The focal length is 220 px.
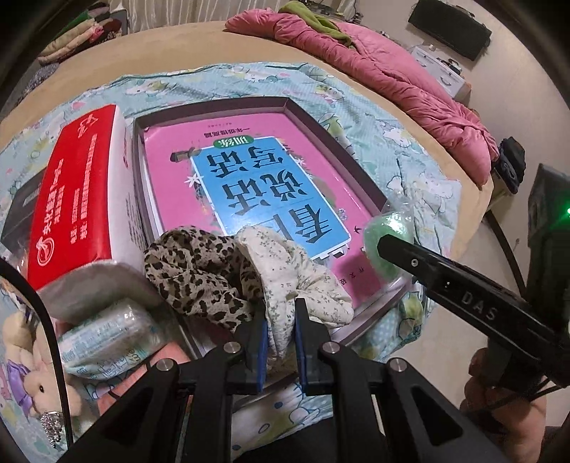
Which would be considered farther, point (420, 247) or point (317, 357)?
point (420, 247)

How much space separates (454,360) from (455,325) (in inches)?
7.54

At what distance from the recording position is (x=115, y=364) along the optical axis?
0.319 feet

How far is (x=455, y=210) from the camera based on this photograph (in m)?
0.283

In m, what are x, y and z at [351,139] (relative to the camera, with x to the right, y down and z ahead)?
(0.110, -0.176, 0.307)

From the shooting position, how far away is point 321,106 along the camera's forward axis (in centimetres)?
31.5

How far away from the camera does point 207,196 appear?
19.3 centimetres

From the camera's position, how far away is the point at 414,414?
1.58 inches

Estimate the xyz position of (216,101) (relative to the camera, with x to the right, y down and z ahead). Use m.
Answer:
(-0.089, -0.197, 0.234)

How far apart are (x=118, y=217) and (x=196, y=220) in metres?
0.087

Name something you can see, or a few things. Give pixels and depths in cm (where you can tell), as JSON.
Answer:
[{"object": "shallow box", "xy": [340, 153], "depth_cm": 24.8}, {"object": "plush toy", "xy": [36, 385]}]

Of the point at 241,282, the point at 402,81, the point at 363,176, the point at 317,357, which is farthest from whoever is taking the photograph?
the point at 402,81

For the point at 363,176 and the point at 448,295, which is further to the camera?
the point at 363,176

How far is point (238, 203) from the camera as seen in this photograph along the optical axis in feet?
0.652

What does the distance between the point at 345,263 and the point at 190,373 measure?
0.549 ft

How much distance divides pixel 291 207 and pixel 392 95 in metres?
0.620

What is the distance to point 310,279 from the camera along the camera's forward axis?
14.8 cm

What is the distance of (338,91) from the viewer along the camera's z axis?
0.374 metres
